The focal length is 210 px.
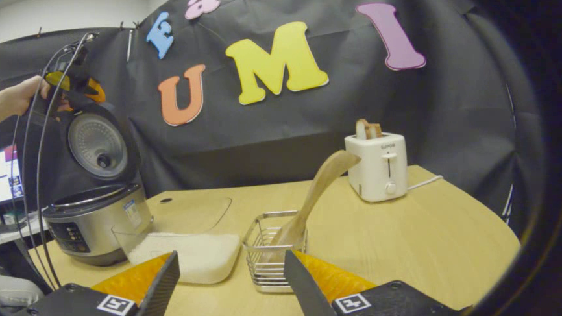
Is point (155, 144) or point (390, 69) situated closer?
point (390, 69)

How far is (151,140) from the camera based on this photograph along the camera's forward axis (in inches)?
41.46

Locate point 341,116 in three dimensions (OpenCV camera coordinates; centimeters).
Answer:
(21.0, -16.1, 70.3)

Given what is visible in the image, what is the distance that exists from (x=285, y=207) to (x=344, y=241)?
0.854 ft

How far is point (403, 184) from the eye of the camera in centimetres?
48.3

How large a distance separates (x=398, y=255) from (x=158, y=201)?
0.957 m

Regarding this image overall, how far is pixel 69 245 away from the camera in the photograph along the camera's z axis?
0.229 metres

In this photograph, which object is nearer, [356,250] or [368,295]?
[368,295]

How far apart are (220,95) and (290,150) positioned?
0.402 m

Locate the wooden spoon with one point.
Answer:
(317, 193)

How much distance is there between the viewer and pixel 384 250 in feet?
0.998

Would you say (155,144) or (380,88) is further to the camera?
(155,144)

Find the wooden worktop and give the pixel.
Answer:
(418, 241)

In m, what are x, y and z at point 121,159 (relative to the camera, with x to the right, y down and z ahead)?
(-0.389, -0.006, 0.422)

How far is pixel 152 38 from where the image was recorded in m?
0.961

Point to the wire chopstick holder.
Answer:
(269, 249)

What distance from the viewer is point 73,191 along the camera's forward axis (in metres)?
0.731

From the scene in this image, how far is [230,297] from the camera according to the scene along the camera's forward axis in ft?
0.774

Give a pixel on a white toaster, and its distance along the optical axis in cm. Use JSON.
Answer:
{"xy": [377, 166], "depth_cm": 47.8}

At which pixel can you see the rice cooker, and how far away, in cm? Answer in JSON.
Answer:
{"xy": [93, 226], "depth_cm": 25.9}

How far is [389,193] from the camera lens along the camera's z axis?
1.567ft

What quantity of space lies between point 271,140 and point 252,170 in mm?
167
